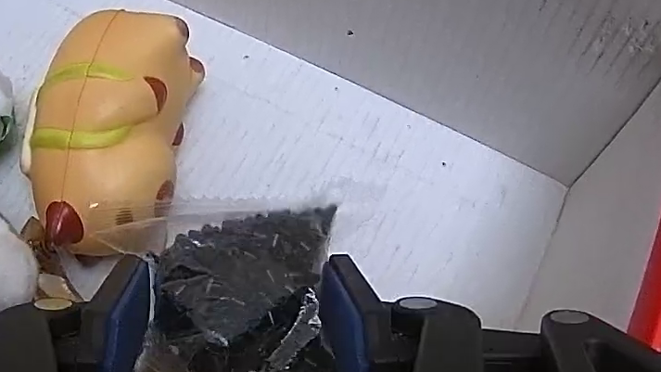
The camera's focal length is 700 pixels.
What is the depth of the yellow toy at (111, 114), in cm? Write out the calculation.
Real size ≈ 7.3 cm
Endpoints: (75, 252), (138, 13)
Apparent size = √((138 − 75)² + (252 − 13)²) = 247 px
Depth = focal length × real size ÷ apparent size = 700 × 7.3 ÷ 247 = 20.7 cm
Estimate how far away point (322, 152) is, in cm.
23.4
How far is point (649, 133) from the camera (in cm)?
15.2
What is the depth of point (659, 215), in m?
0.119
